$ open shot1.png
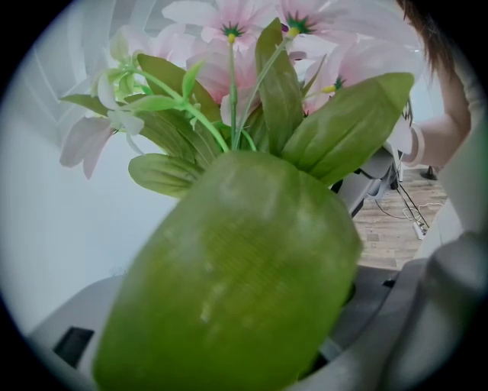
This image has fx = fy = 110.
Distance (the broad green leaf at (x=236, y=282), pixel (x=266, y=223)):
0.041 m
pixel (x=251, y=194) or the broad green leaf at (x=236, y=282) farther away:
pixel (x=251, y=194)
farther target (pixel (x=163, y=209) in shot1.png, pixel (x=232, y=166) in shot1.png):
pixel (x=163, y=209) in shot1.png
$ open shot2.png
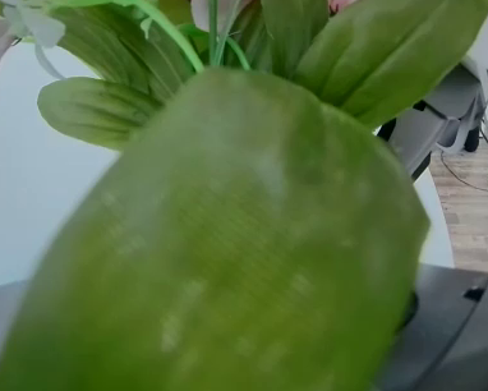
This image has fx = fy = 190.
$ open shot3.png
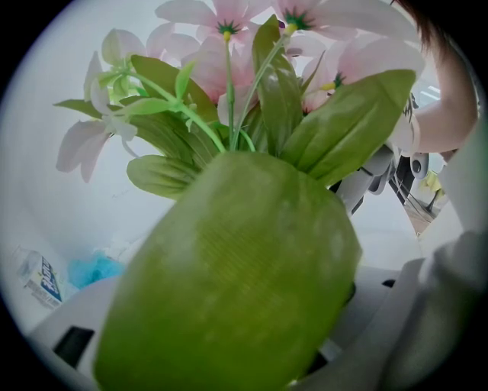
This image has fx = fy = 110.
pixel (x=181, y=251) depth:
0.060 m
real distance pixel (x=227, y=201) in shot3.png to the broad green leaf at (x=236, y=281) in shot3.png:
0.051 m
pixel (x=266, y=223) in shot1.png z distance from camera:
0.075 m
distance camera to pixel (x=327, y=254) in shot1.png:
0.065 m
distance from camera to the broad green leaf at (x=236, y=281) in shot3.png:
0.053 m
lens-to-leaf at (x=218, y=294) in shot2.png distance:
0.063 m
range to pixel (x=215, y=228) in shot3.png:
0.069 m
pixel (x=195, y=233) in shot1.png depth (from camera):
0.070 m
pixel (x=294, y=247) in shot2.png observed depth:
0.070 m
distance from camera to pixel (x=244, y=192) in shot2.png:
0.072 m
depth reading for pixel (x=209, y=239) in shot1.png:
0.068 m
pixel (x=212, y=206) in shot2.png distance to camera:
0.070 m
